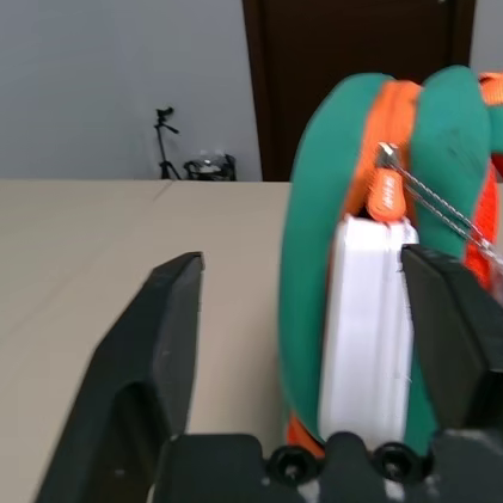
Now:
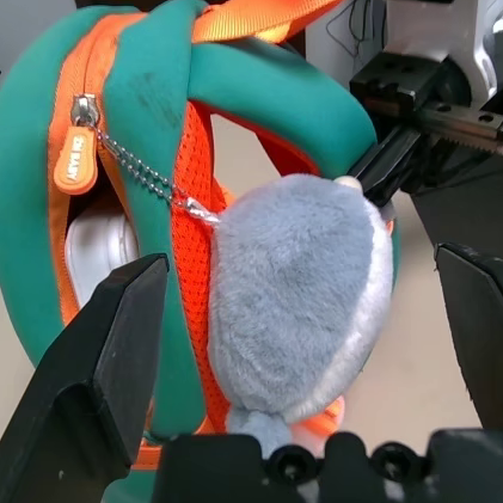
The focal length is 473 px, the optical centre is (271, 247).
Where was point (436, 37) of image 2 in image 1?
out of view
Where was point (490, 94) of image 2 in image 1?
out of view
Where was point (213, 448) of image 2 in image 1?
on the gripper
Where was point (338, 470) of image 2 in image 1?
on the gripper
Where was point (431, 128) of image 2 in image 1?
out of view
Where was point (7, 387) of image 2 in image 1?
[204, 397]
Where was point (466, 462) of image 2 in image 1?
on the gripper
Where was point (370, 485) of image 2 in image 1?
on the gripper
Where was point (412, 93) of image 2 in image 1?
out of view
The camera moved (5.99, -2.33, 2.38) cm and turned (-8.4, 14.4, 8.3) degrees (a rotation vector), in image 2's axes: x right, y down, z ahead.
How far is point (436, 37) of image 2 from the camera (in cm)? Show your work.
Same point in image 1: out of view, so can't triangulate
Estimated depth ≈ 24.9 cm
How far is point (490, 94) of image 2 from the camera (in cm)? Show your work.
Same point in image 1: out of view, so can't triangulate
Estimated depth ≈ 25.3 cm
